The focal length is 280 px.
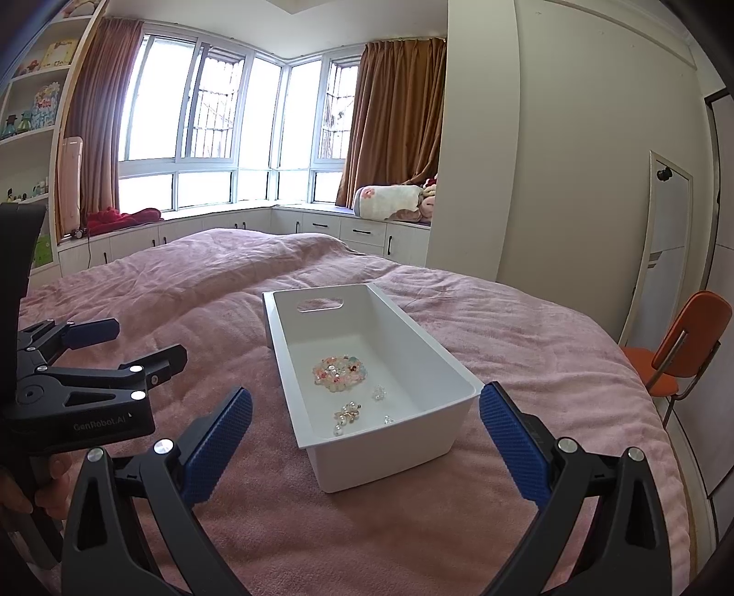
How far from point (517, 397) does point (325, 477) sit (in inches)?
11.54

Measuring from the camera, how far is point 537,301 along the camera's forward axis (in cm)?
73.3

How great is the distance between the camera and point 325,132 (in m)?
2.51

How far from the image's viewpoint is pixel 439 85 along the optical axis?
65.16 inches

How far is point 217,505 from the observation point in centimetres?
19.4

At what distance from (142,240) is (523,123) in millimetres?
2178

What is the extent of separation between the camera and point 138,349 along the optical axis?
13.69 inches

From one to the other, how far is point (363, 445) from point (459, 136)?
55.29 inches

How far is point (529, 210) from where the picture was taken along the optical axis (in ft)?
3.77

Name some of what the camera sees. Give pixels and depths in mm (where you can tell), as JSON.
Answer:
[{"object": "red cloth", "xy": [123, 219]}, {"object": "pink bedspread", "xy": [183, 312], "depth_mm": 474}, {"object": "orange chair", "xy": [678, 358]}, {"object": "white rectangular bin", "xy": [293, 394], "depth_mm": 229}]

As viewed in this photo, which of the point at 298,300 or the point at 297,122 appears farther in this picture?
the point at 297,122

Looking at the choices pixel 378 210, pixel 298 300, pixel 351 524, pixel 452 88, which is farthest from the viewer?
pixel 378 210

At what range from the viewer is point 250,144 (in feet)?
7.94

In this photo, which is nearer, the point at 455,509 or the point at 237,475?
the point at 455,509

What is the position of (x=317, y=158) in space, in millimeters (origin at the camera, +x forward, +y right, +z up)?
(2531, -501, 1472)

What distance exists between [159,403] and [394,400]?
12.72 inches

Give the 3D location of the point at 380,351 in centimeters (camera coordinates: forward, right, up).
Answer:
(44.0, 2.1, -7.3)

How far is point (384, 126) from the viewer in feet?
6.64
